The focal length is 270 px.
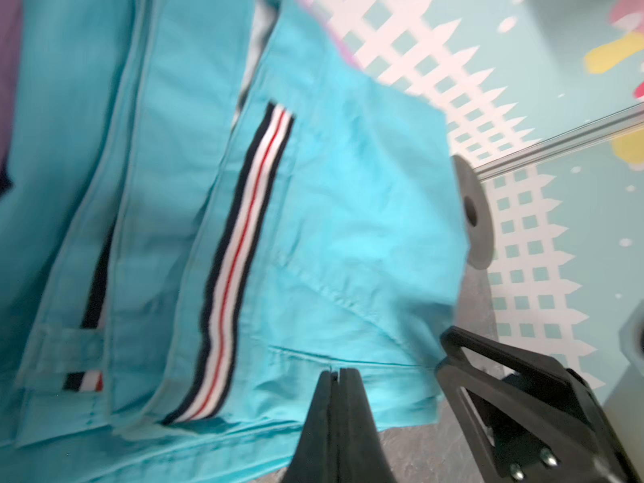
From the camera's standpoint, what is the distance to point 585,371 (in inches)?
21.09

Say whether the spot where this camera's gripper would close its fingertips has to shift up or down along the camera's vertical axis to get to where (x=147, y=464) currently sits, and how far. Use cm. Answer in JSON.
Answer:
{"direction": "down", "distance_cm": 3.1}

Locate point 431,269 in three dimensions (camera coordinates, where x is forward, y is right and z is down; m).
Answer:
(0.230, 0.096, 0.023)

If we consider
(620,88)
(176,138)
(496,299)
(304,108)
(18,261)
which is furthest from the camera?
(496,299)

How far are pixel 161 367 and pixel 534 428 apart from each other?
19.3 cm

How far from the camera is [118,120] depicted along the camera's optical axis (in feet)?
0.340

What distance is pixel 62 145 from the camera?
3.75 inches

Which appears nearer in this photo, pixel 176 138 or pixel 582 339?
pixel 176 138

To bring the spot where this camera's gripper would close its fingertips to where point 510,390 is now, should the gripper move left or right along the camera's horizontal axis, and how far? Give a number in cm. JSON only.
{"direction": "right", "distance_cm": 10.8}

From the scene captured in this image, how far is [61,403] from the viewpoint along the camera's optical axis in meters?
0.092

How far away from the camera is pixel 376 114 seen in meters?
0.200

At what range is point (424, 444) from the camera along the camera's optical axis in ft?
1.228

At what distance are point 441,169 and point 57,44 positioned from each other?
242 millimetres

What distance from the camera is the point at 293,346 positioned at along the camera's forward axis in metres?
0.150

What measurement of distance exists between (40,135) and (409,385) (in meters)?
0.236

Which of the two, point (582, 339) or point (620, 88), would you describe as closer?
point (620, 88)

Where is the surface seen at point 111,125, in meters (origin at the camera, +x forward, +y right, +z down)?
(0.103, -0.078, -0.040)

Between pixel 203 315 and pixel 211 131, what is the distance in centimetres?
7.8

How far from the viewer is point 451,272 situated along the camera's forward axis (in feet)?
0.779

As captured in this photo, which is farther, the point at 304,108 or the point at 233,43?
the point at 304,108

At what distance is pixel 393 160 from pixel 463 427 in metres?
0.176

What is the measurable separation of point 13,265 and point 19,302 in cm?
1.2

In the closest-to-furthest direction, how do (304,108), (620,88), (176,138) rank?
(176,138), (304,108), (620,88)

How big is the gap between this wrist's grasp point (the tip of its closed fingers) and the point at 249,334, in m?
0.056

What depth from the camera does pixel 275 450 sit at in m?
0.064

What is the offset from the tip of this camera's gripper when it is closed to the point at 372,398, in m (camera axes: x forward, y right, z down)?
(0.084, 0.029, 0.049)

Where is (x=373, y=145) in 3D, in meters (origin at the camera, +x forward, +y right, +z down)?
(0.190, 0.037, -0.064)
